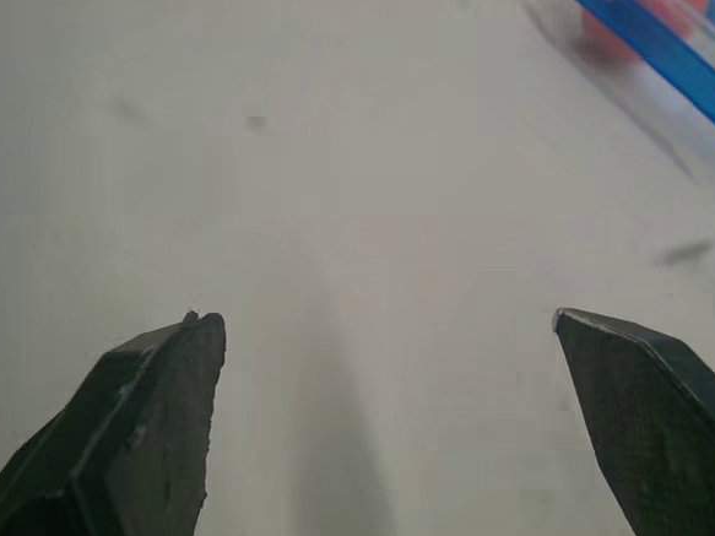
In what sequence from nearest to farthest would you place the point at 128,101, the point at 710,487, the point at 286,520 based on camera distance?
the point at 710,487, the point at 286,520, the point at 128,101

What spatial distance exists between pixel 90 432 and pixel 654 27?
38.7 cm

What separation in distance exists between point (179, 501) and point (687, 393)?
0.238 feet

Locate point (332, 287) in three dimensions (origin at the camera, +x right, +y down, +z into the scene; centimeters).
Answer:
(-0.9, 0.7, 16.9)

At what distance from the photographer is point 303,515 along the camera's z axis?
4.90 inches

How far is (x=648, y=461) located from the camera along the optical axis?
6.9cm

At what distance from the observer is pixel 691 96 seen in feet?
1.018

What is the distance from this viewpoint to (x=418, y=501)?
13.7cm

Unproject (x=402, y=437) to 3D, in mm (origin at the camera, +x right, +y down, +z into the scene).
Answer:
(14, 52, 147)

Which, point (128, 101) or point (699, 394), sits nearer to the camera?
point (699, 394)

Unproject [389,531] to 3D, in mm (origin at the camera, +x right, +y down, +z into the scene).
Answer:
(9, 72, 130)

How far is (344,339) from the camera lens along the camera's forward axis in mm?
159

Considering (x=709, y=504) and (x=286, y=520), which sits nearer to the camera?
(x=709, y=504)

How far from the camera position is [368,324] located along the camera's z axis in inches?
6.53

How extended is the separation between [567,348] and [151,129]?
0.164 meters

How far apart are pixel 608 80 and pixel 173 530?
1.274 feet

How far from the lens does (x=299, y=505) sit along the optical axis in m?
0.125

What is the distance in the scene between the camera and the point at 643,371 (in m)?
0.071

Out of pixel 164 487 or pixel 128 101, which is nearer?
pixel 164 487

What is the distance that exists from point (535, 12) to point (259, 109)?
26.7 cm

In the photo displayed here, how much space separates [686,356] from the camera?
6.8 cm

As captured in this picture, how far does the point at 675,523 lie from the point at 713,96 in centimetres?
33.5

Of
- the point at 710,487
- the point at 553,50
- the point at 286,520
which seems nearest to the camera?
the point at 710,487
